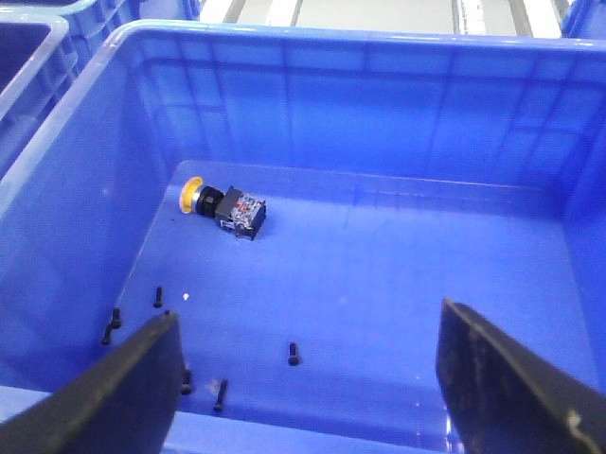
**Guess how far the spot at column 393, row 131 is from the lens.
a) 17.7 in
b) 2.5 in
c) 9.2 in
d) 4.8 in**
a

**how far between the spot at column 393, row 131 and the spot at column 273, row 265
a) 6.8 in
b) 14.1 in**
a

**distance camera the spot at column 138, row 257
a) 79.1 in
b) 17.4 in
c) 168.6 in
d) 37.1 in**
b

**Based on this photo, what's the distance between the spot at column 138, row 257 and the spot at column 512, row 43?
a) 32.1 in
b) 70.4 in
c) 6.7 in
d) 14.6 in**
d

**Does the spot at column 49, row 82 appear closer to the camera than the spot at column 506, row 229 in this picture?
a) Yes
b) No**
a

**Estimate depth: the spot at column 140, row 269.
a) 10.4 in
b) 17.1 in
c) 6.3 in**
b

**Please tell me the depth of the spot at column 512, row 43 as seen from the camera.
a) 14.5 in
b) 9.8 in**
a

